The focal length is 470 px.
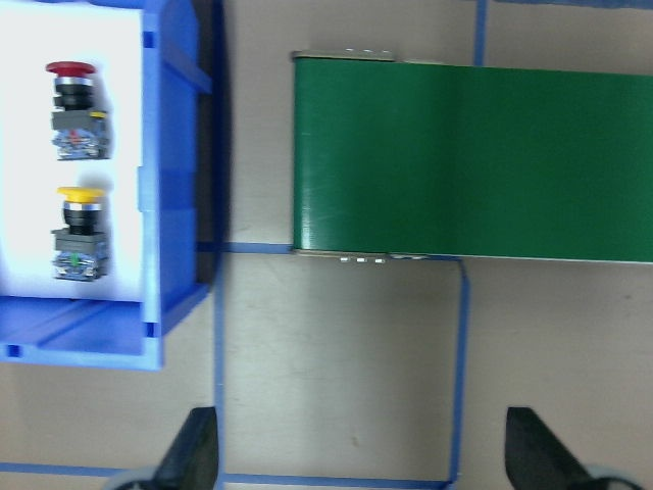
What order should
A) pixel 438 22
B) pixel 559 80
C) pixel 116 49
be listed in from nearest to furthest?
pixel 559 80 → pixel 116 49 → pixel 438 22

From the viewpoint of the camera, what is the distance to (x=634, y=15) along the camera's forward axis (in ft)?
1.419

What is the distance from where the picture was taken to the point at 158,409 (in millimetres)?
475

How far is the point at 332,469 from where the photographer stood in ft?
1.587

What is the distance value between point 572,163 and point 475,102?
0.305 ft

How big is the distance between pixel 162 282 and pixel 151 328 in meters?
0.032

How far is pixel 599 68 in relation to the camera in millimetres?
438

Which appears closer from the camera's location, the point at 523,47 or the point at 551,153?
the point at 551,153

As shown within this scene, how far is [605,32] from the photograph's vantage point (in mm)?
434

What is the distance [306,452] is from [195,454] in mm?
392

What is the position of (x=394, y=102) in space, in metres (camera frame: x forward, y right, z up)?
(0.374, 0.052, 0.114)

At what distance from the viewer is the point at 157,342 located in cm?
32.1

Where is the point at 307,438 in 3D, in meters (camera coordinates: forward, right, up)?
(0.480, -0.022, -0.194)

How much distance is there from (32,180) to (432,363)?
16.11 inches

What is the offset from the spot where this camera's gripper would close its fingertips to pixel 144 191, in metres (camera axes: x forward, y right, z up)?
(0.149, -0.133, 0.094)

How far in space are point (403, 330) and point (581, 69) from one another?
29.5cm

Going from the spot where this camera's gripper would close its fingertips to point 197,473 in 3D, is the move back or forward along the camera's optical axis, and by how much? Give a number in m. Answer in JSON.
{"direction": "back", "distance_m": 0.036}

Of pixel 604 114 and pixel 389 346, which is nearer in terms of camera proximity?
pixel 604 114

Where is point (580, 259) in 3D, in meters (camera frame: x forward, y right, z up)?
(0.387, 0.205, -0.011)

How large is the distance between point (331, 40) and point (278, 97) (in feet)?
0.232

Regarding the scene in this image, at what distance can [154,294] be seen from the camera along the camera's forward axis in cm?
32.0

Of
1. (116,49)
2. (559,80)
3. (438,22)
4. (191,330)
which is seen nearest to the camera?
(559,80)

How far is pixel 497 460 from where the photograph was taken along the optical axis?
0.484 m

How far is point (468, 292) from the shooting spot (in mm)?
463

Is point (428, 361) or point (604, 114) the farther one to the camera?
point (428, 361)

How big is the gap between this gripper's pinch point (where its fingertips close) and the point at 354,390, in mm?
326

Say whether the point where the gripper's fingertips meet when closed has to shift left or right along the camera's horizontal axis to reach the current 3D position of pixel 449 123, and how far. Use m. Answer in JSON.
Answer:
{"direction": "right", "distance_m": 0.083}
